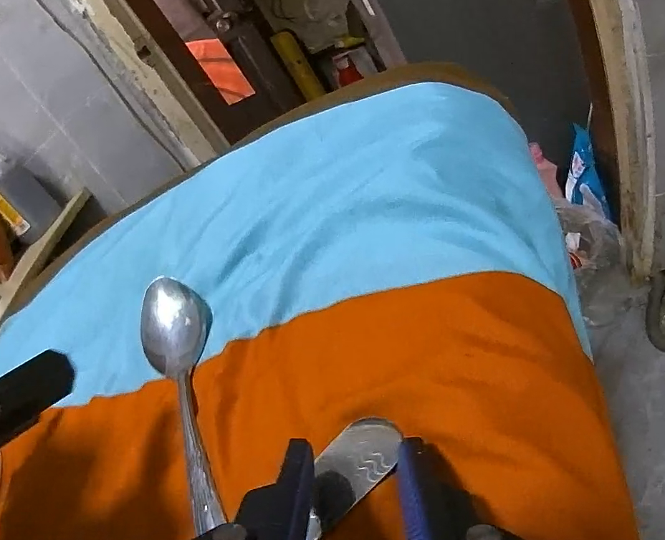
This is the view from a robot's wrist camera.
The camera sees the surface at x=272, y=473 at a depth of 0.13 metres.
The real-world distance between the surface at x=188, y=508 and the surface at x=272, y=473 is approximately 0.04 metres.
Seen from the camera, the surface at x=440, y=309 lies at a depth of 0.15 metres.
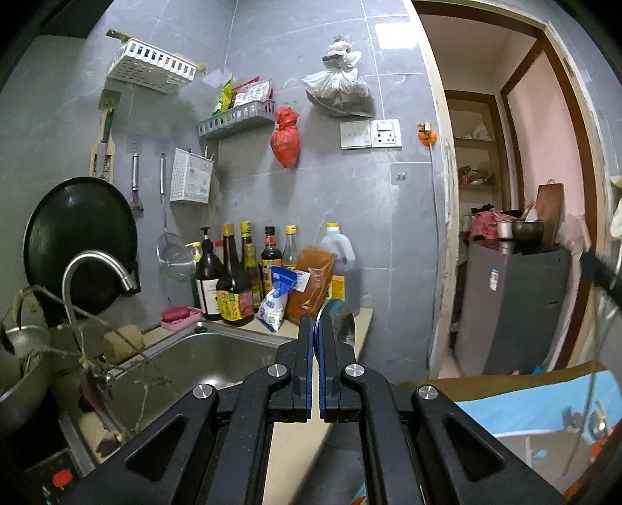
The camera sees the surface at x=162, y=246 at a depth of 0.59 metres.
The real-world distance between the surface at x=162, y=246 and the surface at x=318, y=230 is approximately 0.46 metres.
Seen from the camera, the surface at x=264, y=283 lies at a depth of 0.71 metres.
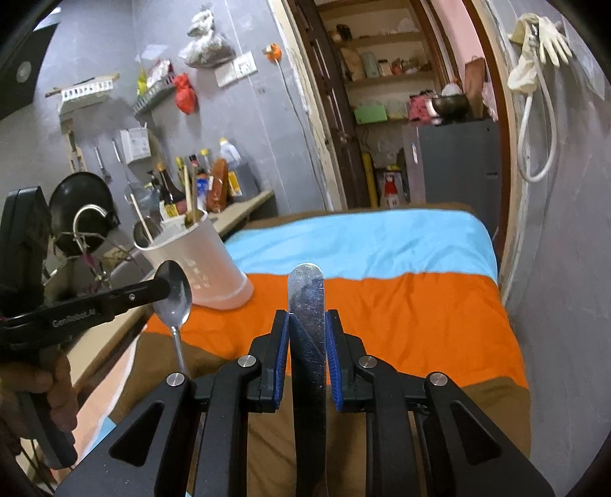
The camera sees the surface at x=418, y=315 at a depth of 0.22 metres.
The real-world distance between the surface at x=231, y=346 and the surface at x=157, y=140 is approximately 1.10 metres.
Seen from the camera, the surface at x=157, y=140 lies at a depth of 0.87 metres.
